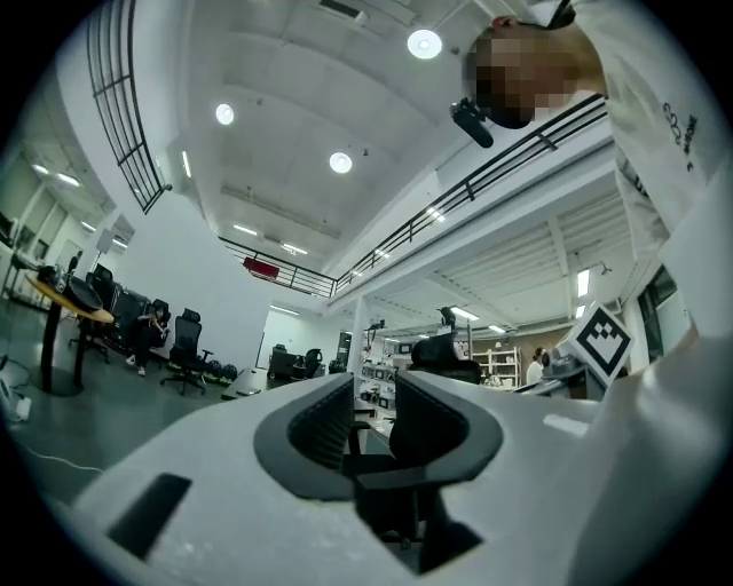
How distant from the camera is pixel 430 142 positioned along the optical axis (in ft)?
10.468

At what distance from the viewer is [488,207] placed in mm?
1618

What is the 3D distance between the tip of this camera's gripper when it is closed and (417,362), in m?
0.908

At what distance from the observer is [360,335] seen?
3.389m

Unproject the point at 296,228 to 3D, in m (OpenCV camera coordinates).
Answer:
(-3.299, -2.768, 7.010)

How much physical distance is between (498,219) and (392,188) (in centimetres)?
346.1

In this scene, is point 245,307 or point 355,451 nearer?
point 355,451

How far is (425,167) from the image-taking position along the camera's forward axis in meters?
3.231

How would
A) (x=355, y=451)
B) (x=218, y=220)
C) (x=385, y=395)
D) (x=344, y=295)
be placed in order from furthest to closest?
(x=218, y=220) > (x=344, y=295) > (x=385, y=395) > (x=355, y=451)

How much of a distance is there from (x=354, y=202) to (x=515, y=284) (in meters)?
5.280

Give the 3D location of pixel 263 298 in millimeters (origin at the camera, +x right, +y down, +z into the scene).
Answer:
(-2343, 154, 3431)

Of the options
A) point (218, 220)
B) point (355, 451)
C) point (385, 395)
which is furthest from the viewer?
point (218, 220)

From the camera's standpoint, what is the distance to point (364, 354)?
322.2 centimetres

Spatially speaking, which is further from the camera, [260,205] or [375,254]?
[260,205]

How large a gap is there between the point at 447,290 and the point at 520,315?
11.275ft

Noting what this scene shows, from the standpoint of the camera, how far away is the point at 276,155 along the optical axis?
403.6cm

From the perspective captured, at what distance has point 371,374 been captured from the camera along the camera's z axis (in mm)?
2738

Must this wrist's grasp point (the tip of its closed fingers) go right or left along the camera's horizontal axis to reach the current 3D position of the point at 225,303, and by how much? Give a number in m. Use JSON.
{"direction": "left", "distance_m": 2.957}

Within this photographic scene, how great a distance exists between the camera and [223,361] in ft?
8.532

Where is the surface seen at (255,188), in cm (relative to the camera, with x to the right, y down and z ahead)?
(-422.8, -378.7, 511.0)

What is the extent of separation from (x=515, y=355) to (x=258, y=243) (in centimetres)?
1200.1

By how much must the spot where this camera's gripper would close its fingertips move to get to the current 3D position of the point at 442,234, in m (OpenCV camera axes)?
(0.930, -0.806, 2.011)

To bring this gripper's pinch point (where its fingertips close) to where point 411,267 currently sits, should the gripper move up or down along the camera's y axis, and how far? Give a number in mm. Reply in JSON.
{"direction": "up", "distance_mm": 416}

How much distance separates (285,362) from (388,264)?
2233mm

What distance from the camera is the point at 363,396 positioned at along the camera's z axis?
8.850 feet

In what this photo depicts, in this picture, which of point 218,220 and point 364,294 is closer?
point 364,294

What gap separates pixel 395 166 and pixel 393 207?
125.6 centimetres
